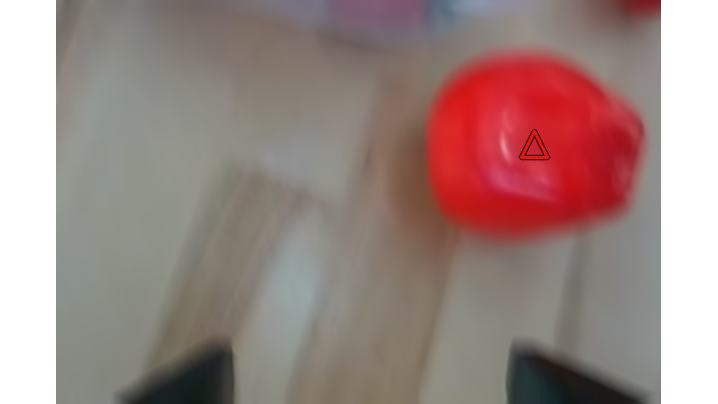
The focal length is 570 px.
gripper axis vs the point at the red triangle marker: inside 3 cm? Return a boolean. False
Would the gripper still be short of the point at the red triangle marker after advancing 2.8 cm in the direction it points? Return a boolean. True
